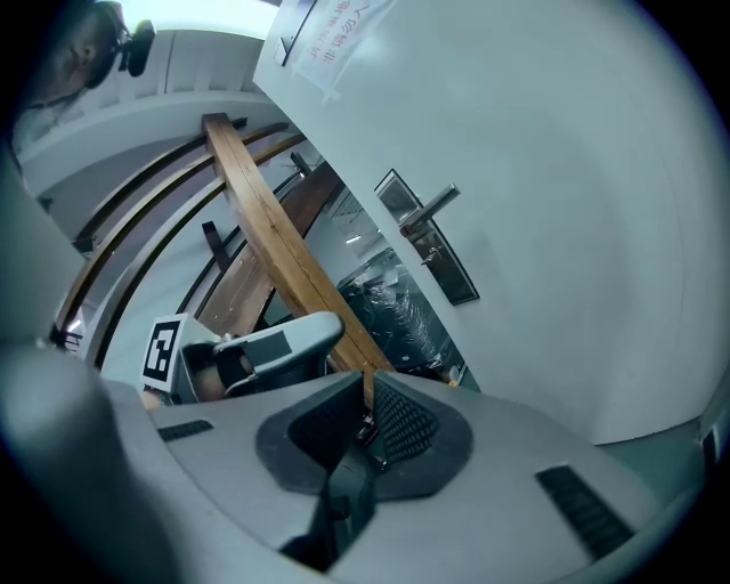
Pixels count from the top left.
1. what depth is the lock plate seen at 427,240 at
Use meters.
Depth: 0.358 meters.
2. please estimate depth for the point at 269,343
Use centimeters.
It's about 12.0 centimeters away.
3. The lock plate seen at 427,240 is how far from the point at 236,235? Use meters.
approx 2.319 meters
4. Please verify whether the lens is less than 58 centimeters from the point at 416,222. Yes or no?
yes
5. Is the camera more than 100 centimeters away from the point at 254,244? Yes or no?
no
